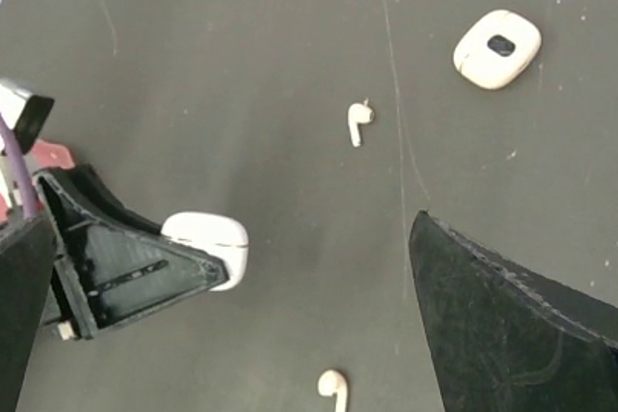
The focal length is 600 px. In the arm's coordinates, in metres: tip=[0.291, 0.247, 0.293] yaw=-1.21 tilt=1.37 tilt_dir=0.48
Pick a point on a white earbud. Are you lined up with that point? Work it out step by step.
White earbud: pixel (361, 114)
Where the gripper would land if it went straight down: (453, 361)
Offset right in the image: about -0.037 m
Offset up in the image: about 0.176 m
Image right, in the arm's axes = (cos(yaw), sin(yaw)) = (cos(-1.21), sin(-1.21)) = (0.353, -0.936)
Image up, in the arm's axes = (-sin(yaw), cos(yaw)) = (0.936, 0.353)
Move = offset right * image right + offset up * image up = -0.037 * (0.353, -0.936) + 0.176 * (0.936, 0.353) = (0.152, 0.097) m
New position = tip + move = (0.291, 0.247) + (0.152, 0.097) = (0.443, 0.344) m
Distance to move = sqrt(0.152^2 + 0.097^2) = 0.180 m
Lined up (within 0.02 m)? 0.180 >= 0.02, so no
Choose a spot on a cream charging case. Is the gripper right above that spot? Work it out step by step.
Cream charging case: pixel (500, 45)
Where the gripper would land if it went straight down: (453, 361)
Offset right in the image: about 0.066 m
Offset up in the image: about 0.192 m
Image right, in the arm's axes = (cos(yaw), sin(yaw)) = (cos(-1.21), sin(-1.21)) = (0.353, -0.936)
Image up, in the arm's axes = (-sin(yaw), cos(yaw)) = (0.936, 0.353)
Move = offset right * image right + offset up * image up = 0.066 * (0.353, -0.936) + 0.192 * (0.936, 0.353) = (0.203, 0.006) m
New position = tip + move = (0.291, 0.247) + (0.203, 0.006) = (0.494, 0.253) m
Distance to move = sqrt(0.203^2 + 0.006^2) = 0.203 m
Lined up (within 0.02 m)? 0.203 >= 0.02, so no
